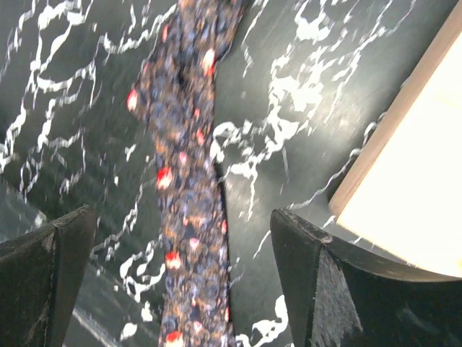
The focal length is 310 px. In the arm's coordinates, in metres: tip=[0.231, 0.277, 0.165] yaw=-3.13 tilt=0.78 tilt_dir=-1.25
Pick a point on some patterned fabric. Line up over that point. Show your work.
Patterned fabric: at (170, 99)
Going straight down, the gripper lands at: (233, 173)
Error right in the image ≈ -0.059 m
Error up in the image ≈ 0.070 m
Image right, in the arm's axes = (cos(yaw), sin(yaw)) = (cos(-3.13), sin(-3.13)) = (-1.000, -0.012)
Image up, in the arm's axes = (-sin(yaw), cos(yaw)) = (0.012, -1.000)
Move = error right · image right + error up · image up = -0.059 · (-1.000, -0.012) + 0.070 · (0.012, -1.000) = (0.060, -0.069) m
Target = tip + move = (0.231, 0.277) + (0.060, -0.069) = (0.291, 0.208) m
Distance to move = √(0.060² + (-0.069)²) = 0.091 m
Lined up before moving (within 0.02 m)? 0.091 ≥ 0.02, so no
